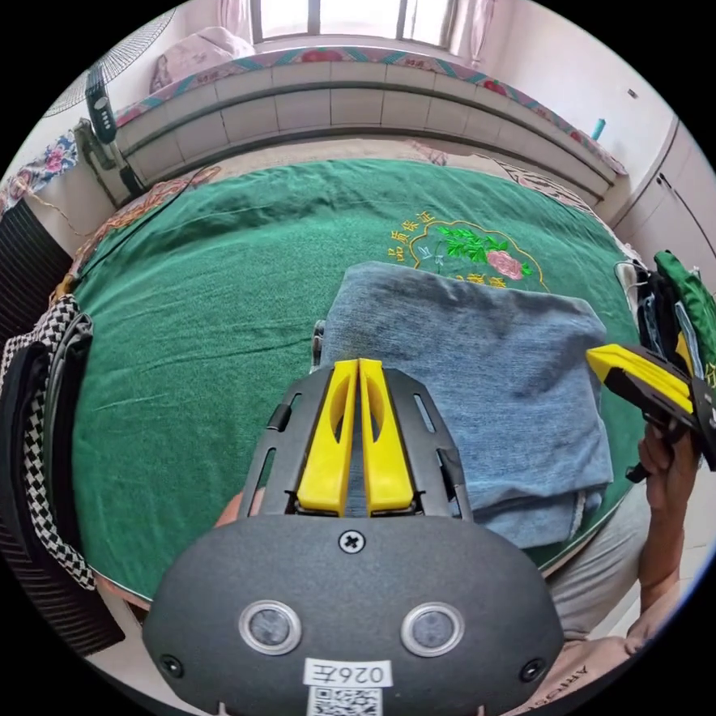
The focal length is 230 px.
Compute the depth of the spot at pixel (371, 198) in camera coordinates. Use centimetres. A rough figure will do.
~37 cm
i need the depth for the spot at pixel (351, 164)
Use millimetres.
~396 mm
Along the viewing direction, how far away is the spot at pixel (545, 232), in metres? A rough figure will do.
~0.39 m
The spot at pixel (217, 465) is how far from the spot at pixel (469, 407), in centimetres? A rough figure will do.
~28 cm
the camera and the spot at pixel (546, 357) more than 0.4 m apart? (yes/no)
no
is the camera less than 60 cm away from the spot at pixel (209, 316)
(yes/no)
yes
